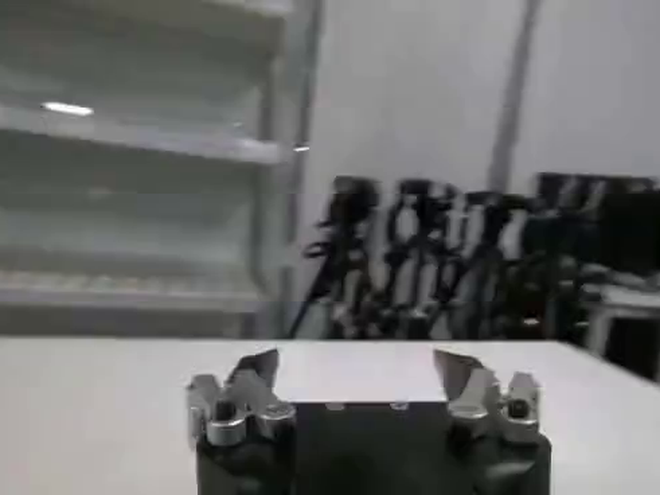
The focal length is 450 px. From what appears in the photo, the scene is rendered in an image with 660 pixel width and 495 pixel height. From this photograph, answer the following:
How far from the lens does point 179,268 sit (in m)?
1.280

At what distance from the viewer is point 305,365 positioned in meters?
0.589

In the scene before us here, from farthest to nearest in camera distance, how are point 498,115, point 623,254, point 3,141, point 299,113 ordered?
point 498,115, point 623,254, point 3,141, point 299,113

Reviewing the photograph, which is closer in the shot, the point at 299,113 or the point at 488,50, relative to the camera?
the point at 299,113

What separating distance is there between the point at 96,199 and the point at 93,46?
16.99 inches

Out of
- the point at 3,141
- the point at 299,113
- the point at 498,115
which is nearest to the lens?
the point at 299,113

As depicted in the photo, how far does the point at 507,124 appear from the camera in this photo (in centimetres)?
192.6

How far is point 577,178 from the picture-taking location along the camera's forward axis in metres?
1.806

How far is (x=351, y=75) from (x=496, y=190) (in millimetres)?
828

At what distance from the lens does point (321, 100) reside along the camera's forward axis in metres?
1.646

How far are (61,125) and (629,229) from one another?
1.812 meters

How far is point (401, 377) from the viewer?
58.8 cm

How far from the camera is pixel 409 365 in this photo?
0.634 meters

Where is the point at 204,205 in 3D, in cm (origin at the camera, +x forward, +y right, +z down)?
(138.4, -38.9, -13.2)

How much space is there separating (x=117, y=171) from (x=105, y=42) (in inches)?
14.32

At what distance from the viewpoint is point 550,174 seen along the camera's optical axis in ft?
6.513

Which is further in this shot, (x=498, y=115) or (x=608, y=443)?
(x=498, y=115)

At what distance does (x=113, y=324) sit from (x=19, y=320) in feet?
0.799

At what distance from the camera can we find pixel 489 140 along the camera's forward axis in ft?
6.331

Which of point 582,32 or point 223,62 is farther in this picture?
point 582,32

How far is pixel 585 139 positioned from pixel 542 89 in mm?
353

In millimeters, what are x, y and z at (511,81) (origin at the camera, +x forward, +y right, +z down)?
(1896, 777, -711)

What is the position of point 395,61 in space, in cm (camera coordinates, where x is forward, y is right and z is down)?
(171.3, 25.4, -71.7)
